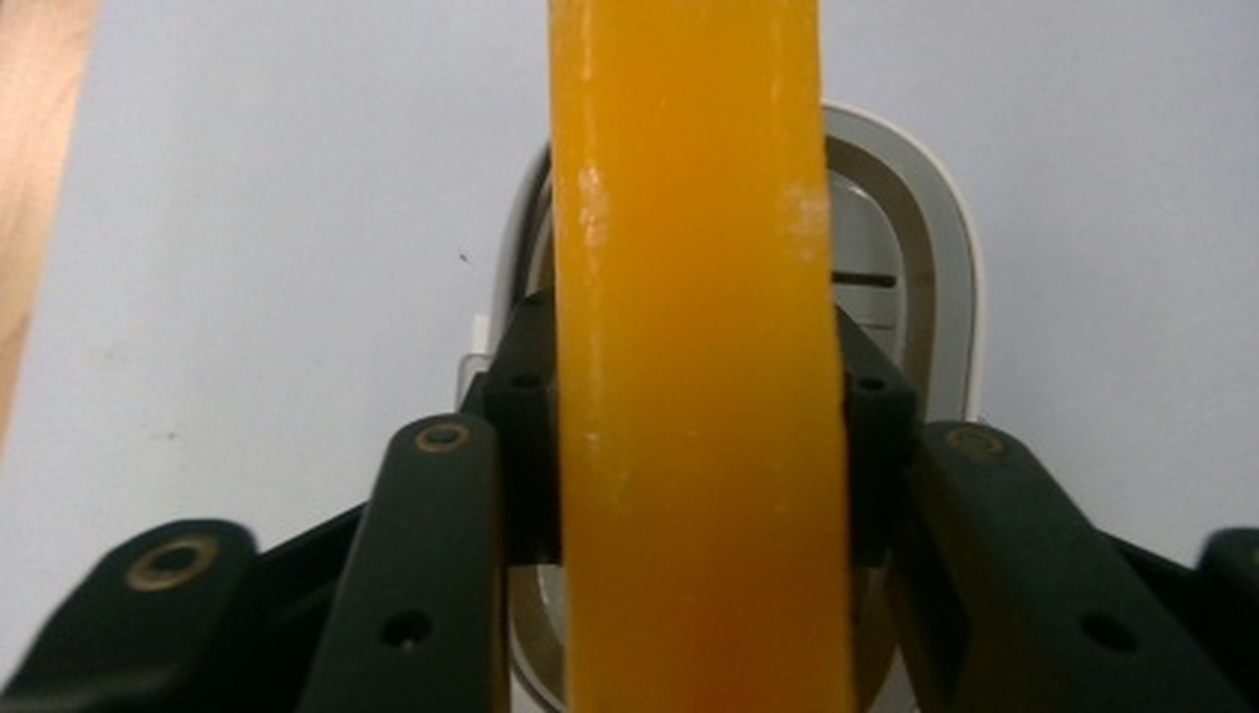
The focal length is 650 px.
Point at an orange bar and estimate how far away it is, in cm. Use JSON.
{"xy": [702, 435], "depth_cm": 7.5}
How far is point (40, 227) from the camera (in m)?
0.220
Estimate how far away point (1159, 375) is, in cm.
14.8
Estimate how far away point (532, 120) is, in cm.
17.8
